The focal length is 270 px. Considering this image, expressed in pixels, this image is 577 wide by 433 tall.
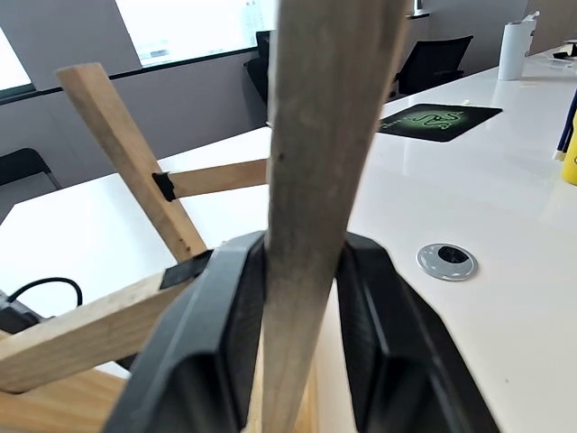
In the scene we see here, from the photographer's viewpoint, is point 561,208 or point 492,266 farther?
point 561,208

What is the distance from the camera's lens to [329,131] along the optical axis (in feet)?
0.201

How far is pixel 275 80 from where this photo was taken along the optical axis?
57mm

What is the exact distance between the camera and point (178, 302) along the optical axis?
6.3 cm

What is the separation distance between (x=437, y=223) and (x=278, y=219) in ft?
1.106

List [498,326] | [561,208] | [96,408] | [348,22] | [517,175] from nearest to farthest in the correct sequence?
[348,22], [96,408], [498,326], [561,208], [517,175]

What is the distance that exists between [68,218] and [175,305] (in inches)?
25.34

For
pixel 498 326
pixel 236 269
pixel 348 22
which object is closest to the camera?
pixel 348 22

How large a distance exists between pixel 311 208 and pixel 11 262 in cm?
60.5

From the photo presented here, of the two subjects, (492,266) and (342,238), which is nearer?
(342,238)

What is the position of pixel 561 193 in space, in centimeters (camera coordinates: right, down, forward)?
(36.4, -5.0, 37.0)

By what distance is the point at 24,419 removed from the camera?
0.400 ft

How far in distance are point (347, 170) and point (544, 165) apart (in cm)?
54.1

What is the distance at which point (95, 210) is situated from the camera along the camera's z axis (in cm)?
56.0

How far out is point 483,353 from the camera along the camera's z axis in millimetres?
212

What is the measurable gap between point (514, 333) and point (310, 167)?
25.3 centimetres

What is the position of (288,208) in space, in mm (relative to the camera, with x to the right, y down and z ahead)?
(-1, -6, 72)

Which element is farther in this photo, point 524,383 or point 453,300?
point 453,300

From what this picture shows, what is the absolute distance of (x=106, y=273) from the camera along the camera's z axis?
37.6 cm

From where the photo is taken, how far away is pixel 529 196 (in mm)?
374

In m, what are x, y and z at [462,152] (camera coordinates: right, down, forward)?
(0.319, -0.147, 0.519)

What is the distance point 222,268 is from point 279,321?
0.039 m

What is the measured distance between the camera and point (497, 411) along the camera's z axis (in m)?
0.179
